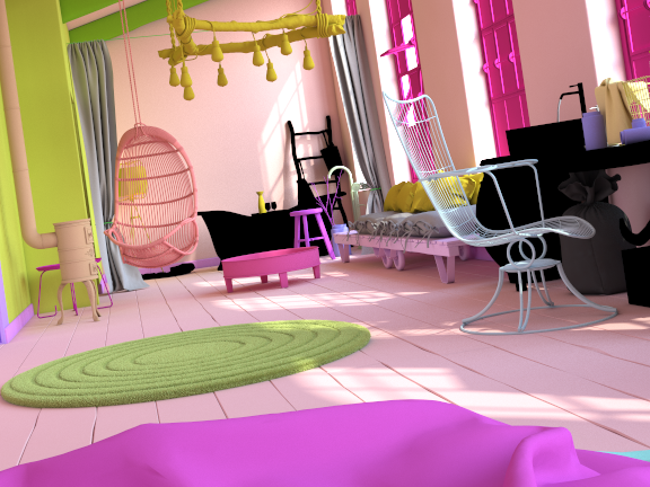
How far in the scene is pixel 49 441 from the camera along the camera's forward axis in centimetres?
377

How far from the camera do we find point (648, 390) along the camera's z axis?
3348mm

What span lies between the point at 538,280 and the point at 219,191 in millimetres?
7024

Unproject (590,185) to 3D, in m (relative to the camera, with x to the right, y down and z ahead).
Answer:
(1.52, -0.34, 5.82)

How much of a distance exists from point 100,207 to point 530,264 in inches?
266

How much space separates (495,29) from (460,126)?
0.94 metres

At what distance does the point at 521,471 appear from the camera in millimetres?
1126

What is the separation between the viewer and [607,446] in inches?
110

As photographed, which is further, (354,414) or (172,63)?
(172,63)

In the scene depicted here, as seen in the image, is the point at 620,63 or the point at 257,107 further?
the point at 257,107

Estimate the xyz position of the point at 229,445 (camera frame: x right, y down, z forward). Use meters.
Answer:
(-0.13, 0.28, 1.42)

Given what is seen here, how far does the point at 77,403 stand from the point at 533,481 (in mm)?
3537

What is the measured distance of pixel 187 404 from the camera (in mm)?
4125

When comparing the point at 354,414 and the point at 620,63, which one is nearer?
the point at 354,414

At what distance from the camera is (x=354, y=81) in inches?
445

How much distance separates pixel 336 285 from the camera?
8.17 metres

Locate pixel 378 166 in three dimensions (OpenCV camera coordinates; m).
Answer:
(0.60, -0.88, 11.33)

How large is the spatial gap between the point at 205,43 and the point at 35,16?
12.4ft

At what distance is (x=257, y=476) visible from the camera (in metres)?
1.41

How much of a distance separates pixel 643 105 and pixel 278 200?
26.6 feet

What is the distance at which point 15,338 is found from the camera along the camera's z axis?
7.51 metres

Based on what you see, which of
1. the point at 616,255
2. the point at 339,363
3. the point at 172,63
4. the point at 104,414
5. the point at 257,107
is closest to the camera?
the point at 104,414

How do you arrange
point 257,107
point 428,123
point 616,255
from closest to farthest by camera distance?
point 616,255 → point 428,123 → point 257,107
